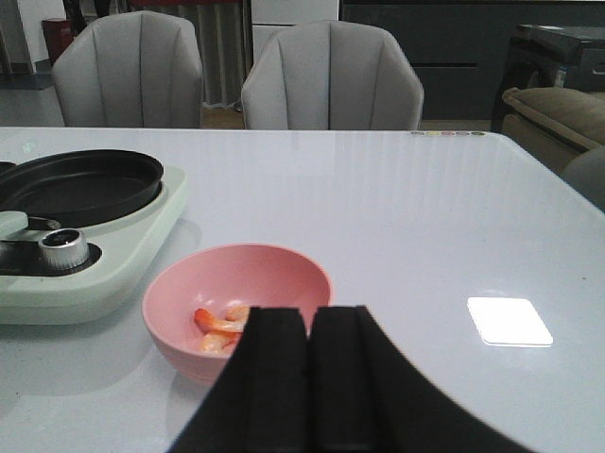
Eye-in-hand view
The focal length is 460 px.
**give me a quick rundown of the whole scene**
A white table holds a pink bowl with some orange and pale food pieces in it, next to a portable stove with a black pan on top. Grey chairs stand behind the table, with dark cabinets further back. The dark gripper pokes in from the bottom of the frame.

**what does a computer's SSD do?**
stores data long term

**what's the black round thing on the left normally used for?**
cooking or frying food

**Depth reading at the point at [408, 221]? Tell me briefly.**
The point at [408, 221] sits about 57.2 centimetres away.

**Is the point at pixel [219, 326] out past 20 centimetres from the camera?**
Yes

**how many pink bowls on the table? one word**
One

